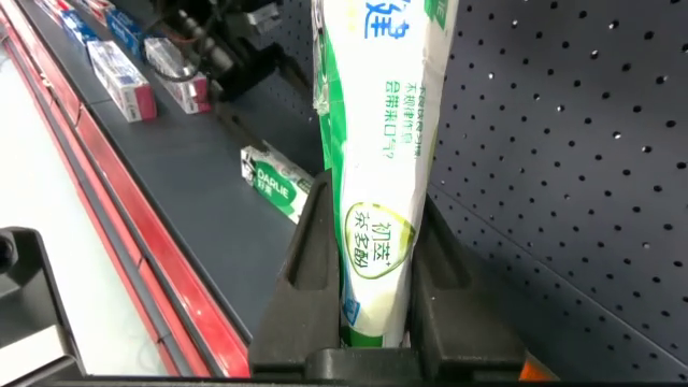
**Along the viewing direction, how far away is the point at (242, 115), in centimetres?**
Approximately 55.7 centimetres.

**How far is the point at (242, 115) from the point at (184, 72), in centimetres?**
Just about 10.2 centimetres.

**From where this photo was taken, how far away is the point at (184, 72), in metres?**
Around 0.524 metres.

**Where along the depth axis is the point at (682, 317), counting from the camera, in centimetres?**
Around 30.8 centimetres.

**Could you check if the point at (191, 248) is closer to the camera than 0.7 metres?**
yes

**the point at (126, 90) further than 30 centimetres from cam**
yes

